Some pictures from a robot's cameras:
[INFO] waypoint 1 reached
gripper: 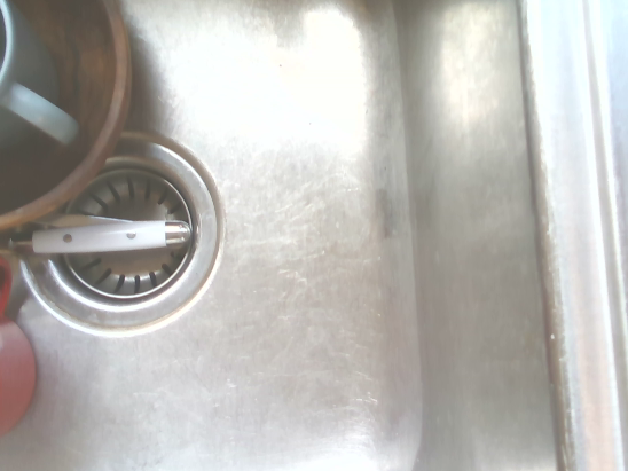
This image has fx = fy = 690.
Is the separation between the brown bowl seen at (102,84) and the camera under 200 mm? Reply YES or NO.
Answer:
NO
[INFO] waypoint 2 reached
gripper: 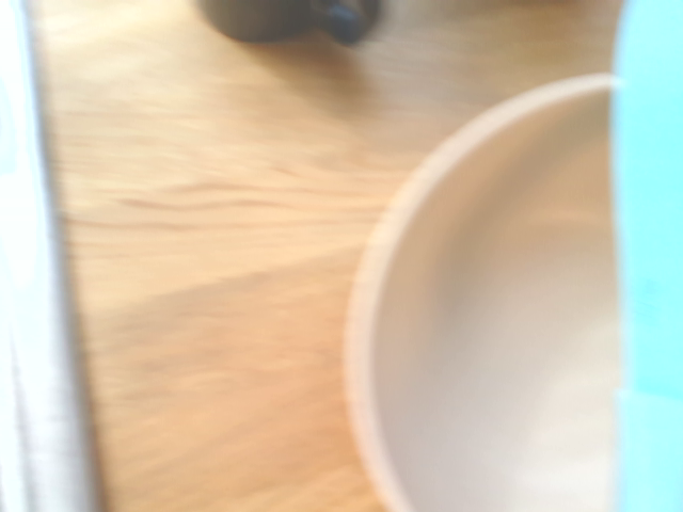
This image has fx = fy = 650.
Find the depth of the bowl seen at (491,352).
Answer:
279 mm
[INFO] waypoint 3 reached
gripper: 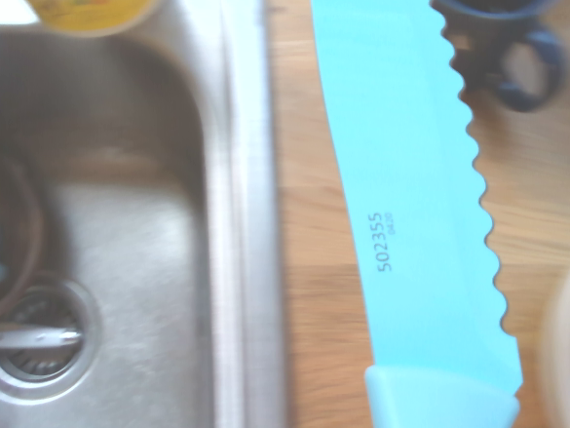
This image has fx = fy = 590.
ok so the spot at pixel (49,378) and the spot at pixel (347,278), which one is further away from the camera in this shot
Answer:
the spot at pixel (49,378)
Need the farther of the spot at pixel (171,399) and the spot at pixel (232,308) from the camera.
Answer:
the spot at pixel (171,399)
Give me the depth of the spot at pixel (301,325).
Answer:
347 mm
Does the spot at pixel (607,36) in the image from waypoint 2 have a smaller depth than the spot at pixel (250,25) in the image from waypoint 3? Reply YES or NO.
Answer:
YES
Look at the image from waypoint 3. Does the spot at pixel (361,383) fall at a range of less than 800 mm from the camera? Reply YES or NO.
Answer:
YES
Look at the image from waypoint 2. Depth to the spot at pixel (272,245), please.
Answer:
300 mm
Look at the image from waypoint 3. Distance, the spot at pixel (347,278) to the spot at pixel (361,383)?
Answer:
60 mm
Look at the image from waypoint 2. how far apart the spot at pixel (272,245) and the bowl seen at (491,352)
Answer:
109 mm
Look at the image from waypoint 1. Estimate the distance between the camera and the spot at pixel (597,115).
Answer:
208 mm
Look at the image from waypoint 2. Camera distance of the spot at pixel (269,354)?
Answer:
293 mm
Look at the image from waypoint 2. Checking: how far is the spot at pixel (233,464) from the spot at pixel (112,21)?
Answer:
214 mm
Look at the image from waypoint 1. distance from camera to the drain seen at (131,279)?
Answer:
412 mm
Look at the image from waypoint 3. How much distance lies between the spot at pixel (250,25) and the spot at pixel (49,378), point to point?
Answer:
381 mm
